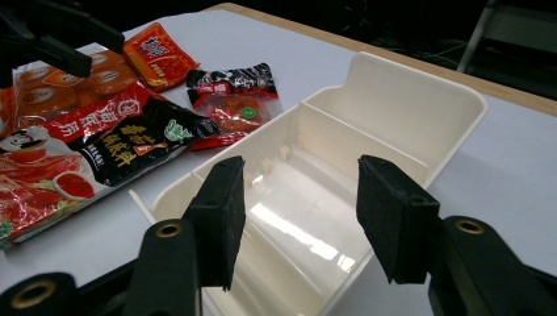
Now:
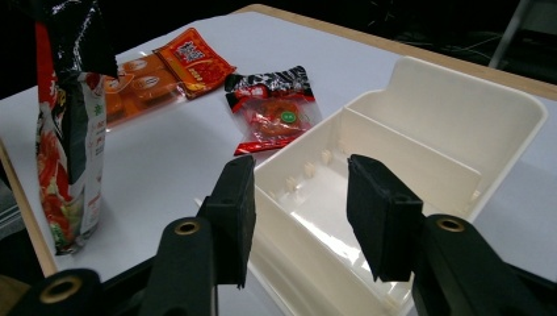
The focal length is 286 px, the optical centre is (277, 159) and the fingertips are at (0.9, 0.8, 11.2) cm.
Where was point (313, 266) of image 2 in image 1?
[262, 264]
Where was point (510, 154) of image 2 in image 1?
[451, 146]
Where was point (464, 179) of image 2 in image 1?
[413, 171]
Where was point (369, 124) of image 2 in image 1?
[327, 119]
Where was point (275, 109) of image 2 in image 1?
[236, 105]
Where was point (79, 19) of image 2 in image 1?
out of view
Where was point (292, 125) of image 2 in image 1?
[252, 121]
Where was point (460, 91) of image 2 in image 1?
[411, 86]
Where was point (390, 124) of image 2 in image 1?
[349, 120]
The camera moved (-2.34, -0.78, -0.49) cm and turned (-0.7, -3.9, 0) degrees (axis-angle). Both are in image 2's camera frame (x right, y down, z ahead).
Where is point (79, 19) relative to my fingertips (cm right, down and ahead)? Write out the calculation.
In image 1: out of view, so can't triangulate
Depth ≈ 16.1 cm
Right of the camera = (x − centre x) × depth / focal length = (79 − 277) × 16.1 / 286 = -11.1 cm
Down from the camera = (y − centre y) × depth / focal length = (19 − 159) × 16.1 / 286 = -7.9 cm
From the fingertips = (right, down, depth) − fingertips = (-11.1, -7.9, 16.1) − (0.9, 0.8, 11.2) = (-12.0, -8.7, 4.9) cm
Between the fingers? no
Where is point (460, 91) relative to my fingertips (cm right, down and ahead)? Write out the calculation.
In image 1: (411, 86)
Lens distortion: small
Corrected for the turn = (411, 86) rotated by (0.7, 3.9, 0) degrees = (436, 80)
Shift in x = 436 − 460 = -24 px
Pixels from centre = 436 − 277 = 159 px
Depth = (focal length × move right − pixels from centre × move ahead) / shift = (286 × (-2.34) − 159 × (-0.49)) / (-24) = (-669.24 − (-77.91)) / (-24) = -591.33 / (-24) = 24.6 cm
Right of the camera ≈ 15.9 cm
Down from the camera ≈ -5.9 cm
From the fingertips = (right, down, depth) − fingertips = (15.9, -5.9, 24.6) − (0.9, 0.8, 11.2) = (15.0, -6.7, 13.4) cm
Between the fingers? no
